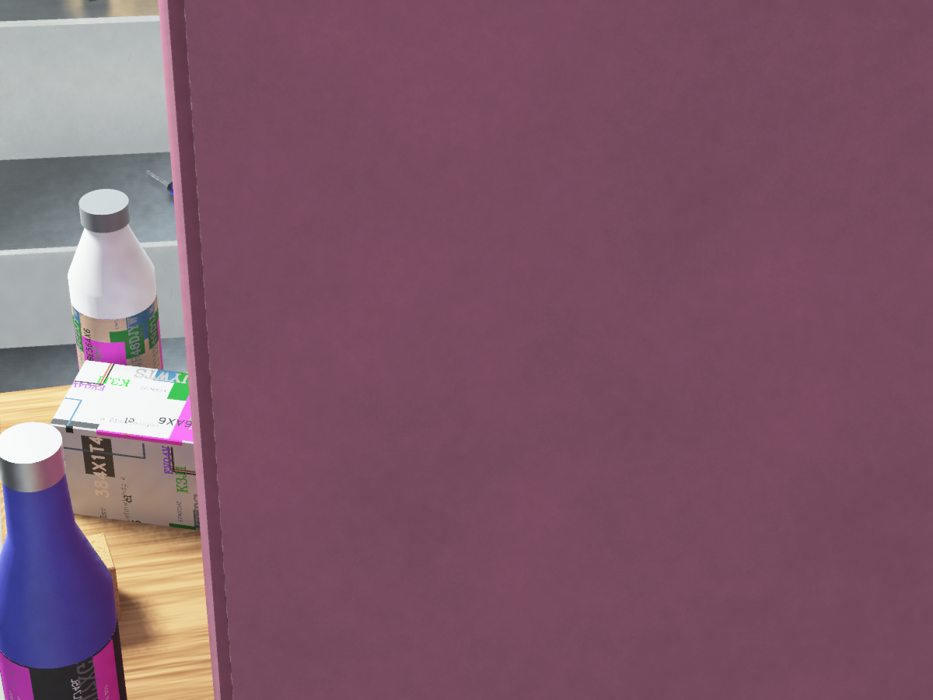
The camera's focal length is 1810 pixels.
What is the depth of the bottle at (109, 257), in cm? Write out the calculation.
Real size ≈ 11.2 cm
Endpoints: (103, 189), (119, 364)
Size in pixels = √((119 − 103)² + (364 − 189)²) = 176 px
Depth = focal length × real size / size in pixels = 1810 × 11.2 / 176 = 115.2 cm
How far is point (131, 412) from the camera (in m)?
1.102
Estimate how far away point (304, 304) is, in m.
0.441
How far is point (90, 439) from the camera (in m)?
1.093
